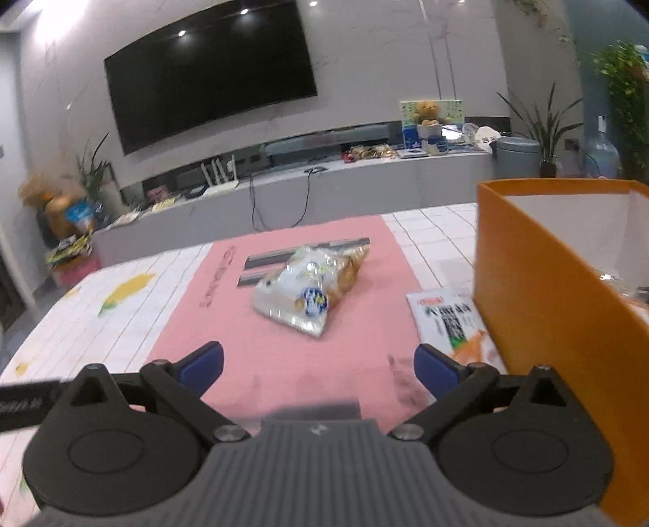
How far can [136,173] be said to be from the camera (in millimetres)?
1590

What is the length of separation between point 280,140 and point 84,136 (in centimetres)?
135.4

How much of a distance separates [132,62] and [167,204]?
90.8 cm

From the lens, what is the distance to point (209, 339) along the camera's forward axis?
28.3 cm

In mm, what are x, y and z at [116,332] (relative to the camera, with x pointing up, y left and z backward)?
(-75, 260, -320)

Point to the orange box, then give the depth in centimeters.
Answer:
(544, 300), 12.7 centimeters

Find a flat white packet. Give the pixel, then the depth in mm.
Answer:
[450, 318], 230 mm

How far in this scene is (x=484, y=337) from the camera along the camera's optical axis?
0.20m

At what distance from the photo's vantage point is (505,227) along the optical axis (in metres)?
0.17

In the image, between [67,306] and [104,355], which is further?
[67,306]

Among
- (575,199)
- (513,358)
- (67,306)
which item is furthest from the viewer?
(67,306)

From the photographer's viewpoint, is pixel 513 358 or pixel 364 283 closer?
pixel 513 358

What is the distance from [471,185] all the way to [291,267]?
1.42 meters

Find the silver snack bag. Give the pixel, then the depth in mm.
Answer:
(311,285), 278 mm

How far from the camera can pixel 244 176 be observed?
158.5 cm

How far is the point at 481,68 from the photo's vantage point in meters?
1.27

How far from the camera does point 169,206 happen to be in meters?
1.49

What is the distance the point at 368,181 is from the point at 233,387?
4.325 ft

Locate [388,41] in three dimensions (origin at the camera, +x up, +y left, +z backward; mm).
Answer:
(1234, -360, -1236)

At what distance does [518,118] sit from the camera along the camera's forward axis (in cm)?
137.1
